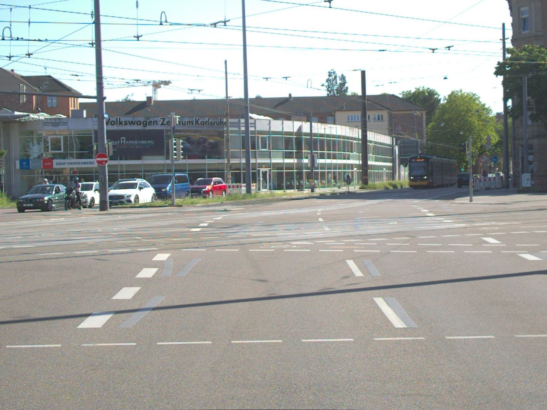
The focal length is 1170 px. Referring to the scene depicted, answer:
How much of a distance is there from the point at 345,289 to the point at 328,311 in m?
2.45

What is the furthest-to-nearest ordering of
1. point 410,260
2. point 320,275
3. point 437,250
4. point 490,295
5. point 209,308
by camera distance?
point 437,250 > point 410,260 > point 320,275 > point 490,295 > point 209,308

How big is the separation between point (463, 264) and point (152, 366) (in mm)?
11119

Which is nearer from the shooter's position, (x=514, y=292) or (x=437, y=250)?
(x=514, y=292)

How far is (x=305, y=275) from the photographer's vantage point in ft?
60.7

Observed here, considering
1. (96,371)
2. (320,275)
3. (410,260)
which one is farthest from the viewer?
(410,260)

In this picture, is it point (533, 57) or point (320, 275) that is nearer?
point (320, 275)

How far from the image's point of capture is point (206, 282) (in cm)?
1737

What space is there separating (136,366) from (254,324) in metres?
2.91

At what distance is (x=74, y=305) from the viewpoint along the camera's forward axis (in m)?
14.5

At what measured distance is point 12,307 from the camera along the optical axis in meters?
14.3

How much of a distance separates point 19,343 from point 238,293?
504 cm

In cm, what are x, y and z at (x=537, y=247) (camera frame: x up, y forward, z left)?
(-86, 2398, -539)

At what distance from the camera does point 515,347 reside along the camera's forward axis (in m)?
10.9

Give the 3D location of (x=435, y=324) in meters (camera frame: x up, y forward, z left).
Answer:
(-1.28, 12.68, -1.75)

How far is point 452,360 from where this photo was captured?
10.3 meters

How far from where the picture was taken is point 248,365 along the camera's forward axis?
9.87 m

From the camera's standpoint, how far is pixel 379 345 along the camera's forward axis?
11029 millimetres

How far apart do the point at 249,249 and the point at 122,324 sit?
10676 mm

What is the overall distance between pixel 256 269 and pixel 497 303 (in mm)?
5462

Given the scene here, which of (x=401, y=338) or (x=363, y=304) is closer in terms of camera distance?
(x=401, y=338)

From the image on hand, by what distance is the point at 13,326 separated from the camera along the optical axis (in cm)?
1252

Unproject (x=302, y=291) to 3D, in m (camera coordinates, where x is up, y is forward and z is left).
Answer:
(-1.19, 16.18, -0.40)
